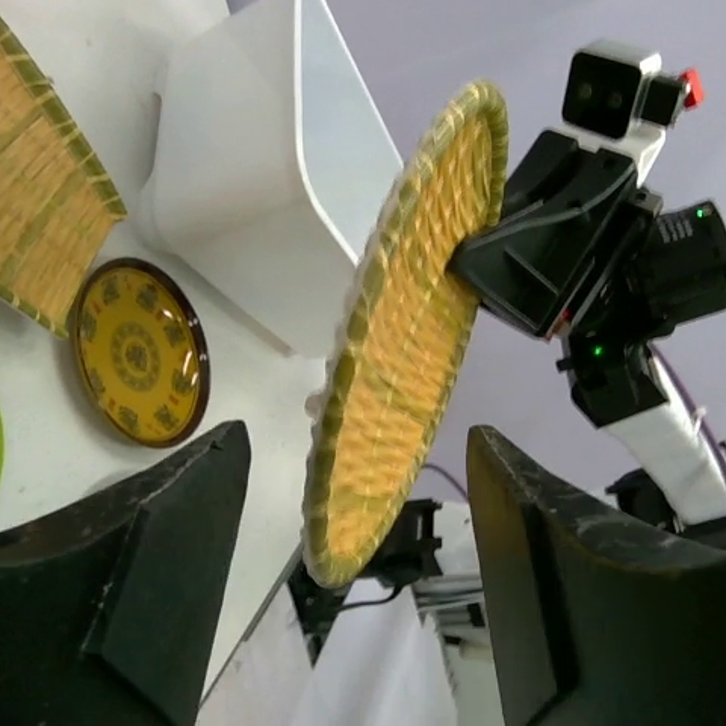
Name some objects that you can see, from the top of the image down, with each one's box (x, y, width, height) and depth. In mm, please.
1. white plastic bin: [133, 0, 268, 357]; 436 mm
2. brown patterned plate: [304, 82, 204, 506]; 223 mm
3. brown patterned plate: [71, 259, 139, 189]; 471 mm

